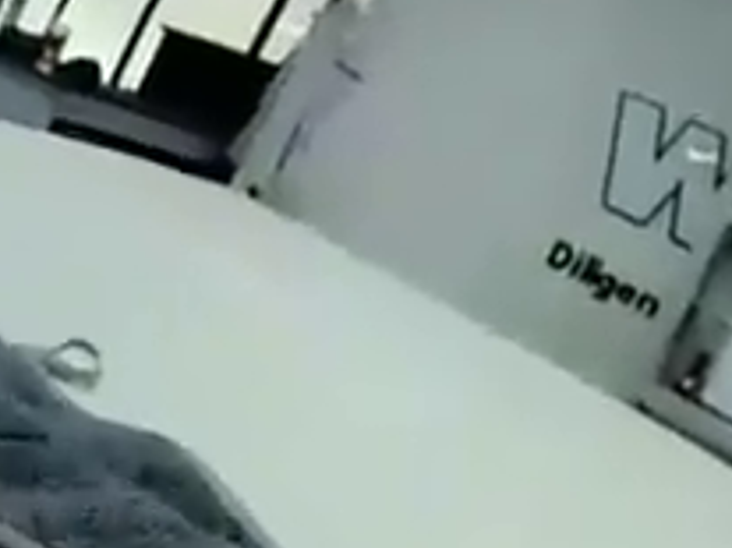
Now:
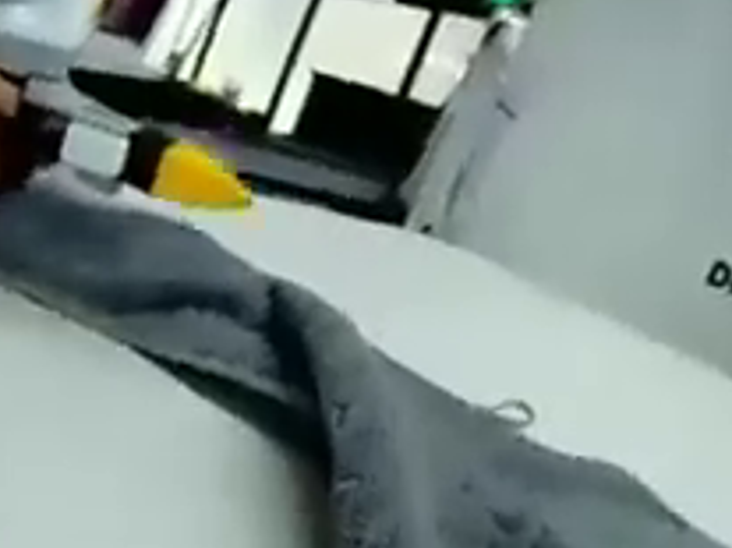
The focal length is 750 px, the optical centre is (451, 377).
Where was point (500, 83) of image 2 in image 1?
[344, 42]
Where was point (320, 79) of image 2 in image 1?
[171, 35]
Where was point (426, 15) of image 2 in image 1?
out of view
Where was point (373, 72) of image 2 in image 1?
[225, 30]
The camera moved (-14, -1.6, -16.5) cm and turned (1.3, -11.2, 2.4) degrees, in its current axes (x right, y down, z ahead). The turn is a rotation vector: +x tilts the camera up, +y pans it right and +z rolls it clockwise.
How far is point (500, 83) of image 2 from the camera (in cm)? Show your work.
Same point in image 1: (344, 42)
Lens distortion: too large to triangulate
Depth ≈ 291.6 cm
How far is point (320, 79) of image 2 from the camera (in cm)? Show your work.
Same point in image 1: (171, 35)
Lens distortion: too large to triangulate
Depth ≈ 440.0 cm
